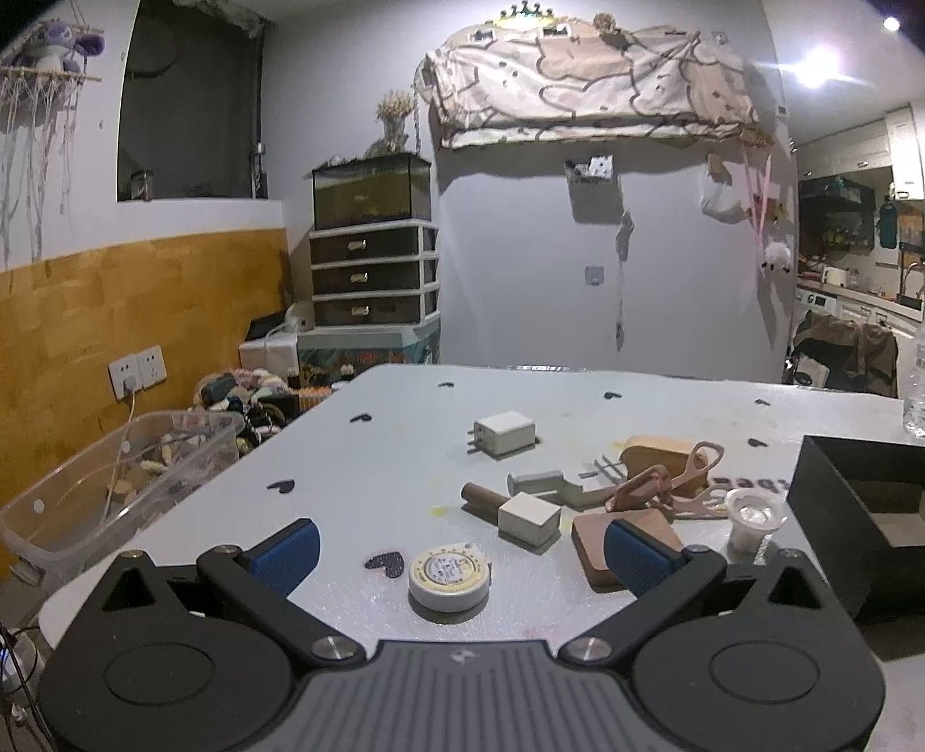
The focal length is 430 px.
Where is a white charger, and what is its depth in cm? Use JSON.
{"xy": [503, 433], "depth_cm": 44.2}
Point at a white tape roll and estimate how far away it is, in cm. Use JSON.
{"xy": [449, 578], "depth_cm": 25.9}
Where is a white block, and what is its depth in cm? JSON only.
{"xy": [528, 519], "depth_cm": 31.0}
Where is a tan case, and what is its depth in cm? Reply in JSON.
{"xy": [658, 452], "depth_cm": 36.5}
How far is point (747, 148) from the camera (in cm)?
85.9
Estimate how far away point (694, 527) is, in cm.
31.3
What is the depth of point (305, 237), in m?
1.318
